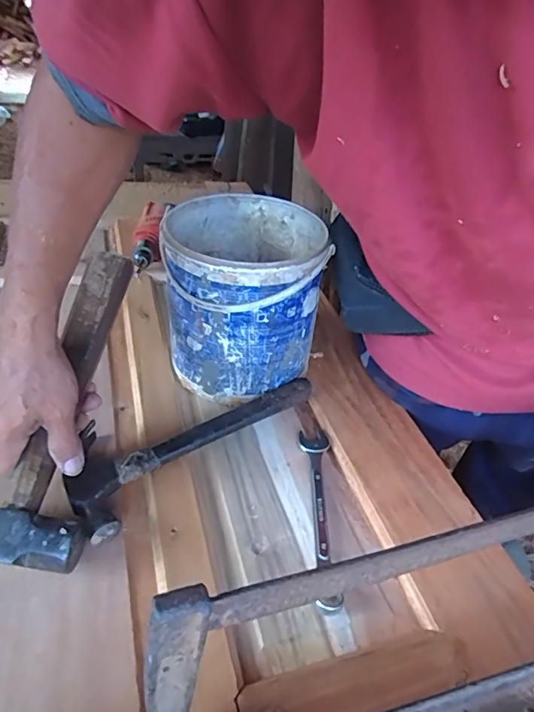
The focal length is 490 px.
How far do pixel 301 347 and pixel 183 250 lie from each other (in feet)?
0.588

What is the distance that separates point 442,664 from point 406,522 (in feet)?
0.401

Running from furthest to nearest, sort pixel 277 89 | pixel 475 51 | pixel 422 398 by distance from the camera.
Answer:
pixel 422 398 > pixel 277 89 > pixel 475 51

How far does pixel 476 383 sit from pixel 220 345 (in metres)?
0.273

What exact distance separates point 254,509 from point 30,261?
291 mm

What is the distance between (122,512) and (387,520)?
0.248 m

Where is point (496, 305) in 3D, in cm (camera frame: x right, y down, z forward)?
(17.1, -3.7, 36.3)

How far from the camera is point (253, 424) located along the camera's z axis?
0.541 meters

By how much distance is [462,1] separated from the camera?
0.194 meters

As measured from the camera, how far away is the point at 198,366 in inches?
21.58

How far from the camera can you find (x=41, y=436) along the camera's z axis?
0.412m

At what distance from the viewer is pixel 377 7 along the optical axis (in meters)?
0.206

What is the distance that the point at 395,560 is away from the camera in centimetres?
28.6

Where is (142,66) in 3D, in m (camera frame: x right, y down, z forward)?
(-0.072, -0.166, 0.279)

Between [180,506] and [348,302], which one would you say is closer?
[180,506]

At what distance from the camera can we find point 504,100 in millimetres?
218

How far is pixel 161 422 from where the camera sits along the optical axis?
1.725 ft

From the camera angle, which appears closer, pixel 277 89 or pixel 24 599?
pixel 277 89

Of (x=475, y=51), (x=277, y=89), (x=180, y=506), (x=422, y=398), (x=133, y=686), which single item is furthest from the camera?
(x=422, y=398)

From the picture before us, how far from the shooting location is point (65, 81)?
1.125ft

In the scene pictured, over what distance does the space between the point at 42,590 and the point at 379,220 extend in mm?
373

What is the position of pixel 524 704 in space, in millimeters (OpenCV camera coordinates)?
(180, 244, 341)
